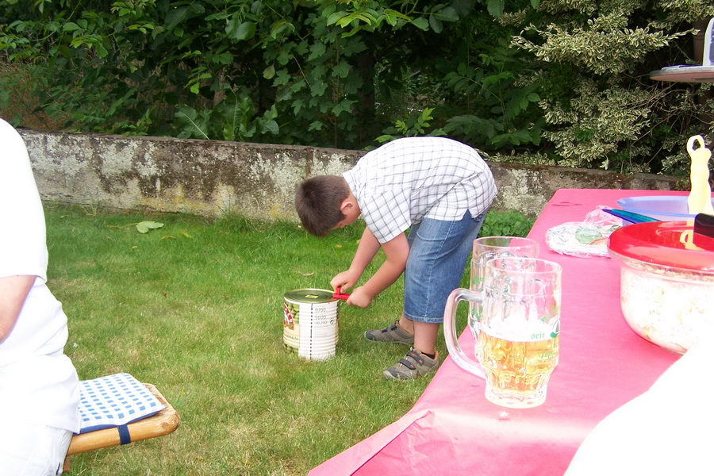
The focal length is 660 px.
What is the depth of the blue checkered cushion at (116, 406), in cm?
189.2
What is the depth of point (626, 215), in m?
1.653
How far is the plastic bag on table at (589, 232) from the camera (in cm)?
192.1
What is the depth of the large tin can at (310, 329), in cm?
317.2
